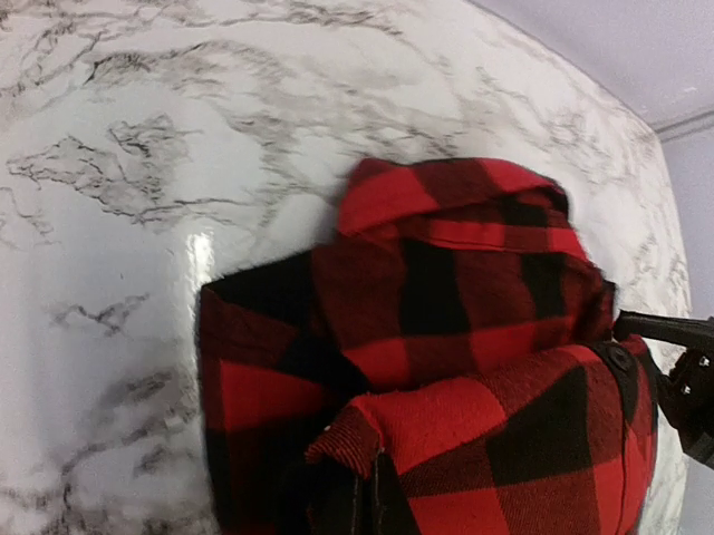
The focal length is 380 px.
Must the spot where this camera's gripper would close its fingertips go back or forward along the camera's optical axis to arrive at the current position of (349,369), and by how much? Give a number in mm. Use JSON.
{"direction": "forward", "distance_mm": 38}

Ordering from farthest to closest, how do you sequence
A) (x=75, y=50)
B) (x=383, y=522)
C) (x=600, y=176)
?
(x=600, y=176), (x=75, y=50), (x=383, y=522)

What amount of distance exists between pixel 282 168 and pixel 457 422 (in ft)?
0.363

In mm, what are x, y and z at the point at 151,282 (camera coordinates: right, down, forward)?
(-71, 3, 112)

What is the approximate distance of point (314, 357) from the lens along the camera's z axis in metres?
0.128

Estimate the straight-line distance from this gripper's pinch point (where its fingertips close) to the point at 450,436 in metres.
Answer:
0.028

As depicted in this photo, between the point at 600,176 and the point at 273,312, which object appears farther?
the point at 600,176

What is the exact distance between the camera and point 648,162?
15.13 inches

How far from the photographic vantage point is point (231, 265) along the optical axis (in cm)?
12.6

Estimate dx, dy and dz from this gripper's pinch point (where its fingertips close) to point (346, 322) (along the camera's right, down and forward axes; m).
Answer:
(-0.007, -0.036, 0.039)

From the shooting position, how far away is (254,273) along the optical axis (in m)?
0.129

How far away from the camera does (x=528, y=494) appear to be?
101 mm

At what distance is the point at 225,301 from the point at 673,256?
1.749 ft

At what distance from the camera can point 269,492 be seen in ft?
0.371

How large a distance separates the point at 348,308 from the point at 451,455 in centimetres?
6.2

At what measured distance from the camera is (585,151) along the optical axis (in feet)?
0.902

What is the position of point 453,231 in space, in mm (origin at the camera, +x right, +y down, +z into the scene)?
(38, -19, 158)

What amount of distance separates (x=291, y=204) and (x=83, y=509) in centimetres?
13.8

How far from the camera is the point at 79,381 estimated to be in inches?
3.74

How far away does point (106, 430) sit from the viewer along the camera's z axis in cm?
9.7

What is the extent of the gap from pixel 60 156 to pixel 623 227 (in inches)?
15.76

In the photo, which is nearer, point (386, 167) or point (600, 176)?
point (386, 167)

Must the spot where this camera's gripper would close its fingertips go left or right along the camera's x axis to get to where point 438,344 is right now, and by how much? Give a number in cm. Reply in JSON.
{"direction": "right", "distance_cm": 2.8}

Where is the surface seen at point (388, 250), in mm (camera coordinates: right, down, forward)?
(10, -10, 145)

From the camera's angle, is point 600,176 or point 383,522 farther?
point 600,176

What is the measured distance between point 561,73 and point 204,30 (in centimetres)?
30.7

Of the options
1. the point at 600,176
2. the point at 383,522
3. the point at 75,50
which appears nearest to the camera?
the point at 383,522
